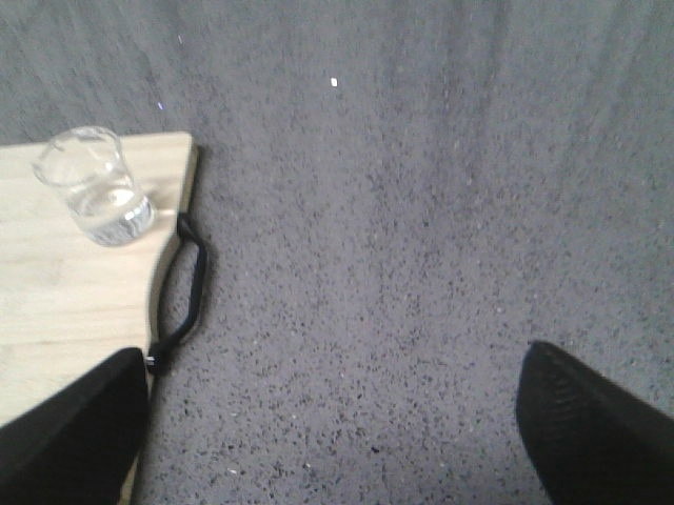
Q: Depth reading at the spot at (423, 244)? [mm]
A: 335mm.
Q: the spot at (289, 269) further from lens than the spot at (470, 75)
A: No.
Q: I'd like the distance from the camera to the black loop handle located at (198, 286). [mm]
A: 314mm.
Q: Would the spot at (261, 208) be farther from the viewpoint than the spot at (296, 484)?
A: Yes.
